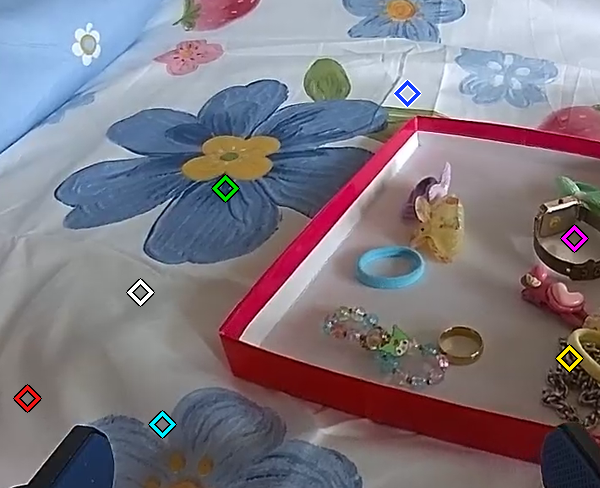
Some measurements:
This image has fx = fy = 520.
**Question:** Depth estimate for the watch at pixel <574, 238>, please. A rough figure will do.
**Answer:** I'd say 31 centimetres.

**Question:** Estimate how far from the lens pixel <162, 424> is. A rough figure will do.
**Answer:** Pixel <162, 424> sits about 22 centimetres away.

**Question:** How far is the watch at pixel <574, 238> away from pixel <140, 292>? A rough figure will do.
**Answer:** 28 centimetres or so.

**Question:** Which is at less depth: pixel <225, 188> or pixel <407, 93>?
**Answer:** Pixel <225, 188> is nearer the lens.

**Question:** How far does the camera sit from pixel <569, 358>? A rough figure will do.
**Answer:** I'd estimate 22 centimetres.

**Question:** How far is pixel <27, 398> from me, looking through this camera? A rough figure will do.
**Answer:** Maybe 24 centimetres.

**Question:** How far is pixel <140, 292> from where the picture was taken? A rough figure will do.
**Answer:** The depth is 30 centimetres.

